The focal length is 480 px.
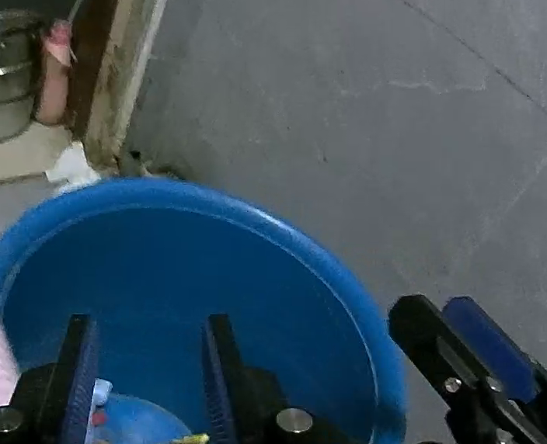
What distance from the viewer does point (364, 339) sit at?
0.320 meters

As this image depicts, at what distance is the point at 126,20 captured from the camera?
74.3cm

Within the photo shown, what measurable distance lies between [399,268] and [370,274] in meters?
0.052

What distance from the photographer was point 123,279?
14.10 inches

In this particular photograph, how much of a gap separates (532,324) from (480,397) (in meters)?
0.485

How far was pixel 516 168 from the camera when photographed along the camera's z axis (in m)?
0.512

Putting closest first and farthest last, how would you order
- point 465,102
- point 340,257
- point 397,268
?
point 465,102
point 397,268
point 340,257

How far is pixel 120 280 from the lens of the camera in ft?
1.175

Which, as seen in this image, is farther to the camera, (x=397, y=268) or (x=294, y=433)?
(x=397, y=268)

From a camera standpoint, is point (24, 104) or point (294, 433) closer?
point (294, 433)

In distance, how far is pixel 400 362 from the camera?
0.996ft

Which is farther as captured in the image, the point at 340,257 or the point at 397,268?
the point at 340,257

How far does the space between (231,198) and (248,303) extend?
0.279 feet

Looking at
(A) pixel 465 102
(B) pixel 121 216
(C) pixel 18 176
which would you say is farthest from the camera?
(C) pixel 18 176

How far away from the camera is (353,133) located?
659 millimetres

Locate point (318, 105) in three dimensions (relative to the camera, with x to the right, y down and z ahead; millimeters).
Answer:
(70, -168, 690)

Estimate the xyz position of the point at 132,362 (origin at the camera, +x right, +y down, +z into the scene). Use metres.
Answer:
(-0.131, 0.137, 0.430)

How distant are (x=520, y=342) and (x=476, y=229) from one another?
0.512ft

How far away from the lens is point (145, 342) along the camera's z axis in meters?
0.416

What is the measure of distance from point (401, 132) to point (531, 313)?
28.7 centimetres

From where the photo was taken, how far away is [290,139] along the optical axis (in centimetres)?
73.9

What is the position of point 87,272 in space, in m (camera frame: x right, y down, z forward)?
(-0.135, 0.038, 0.328)

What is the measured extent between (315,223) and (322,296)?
39.6cm
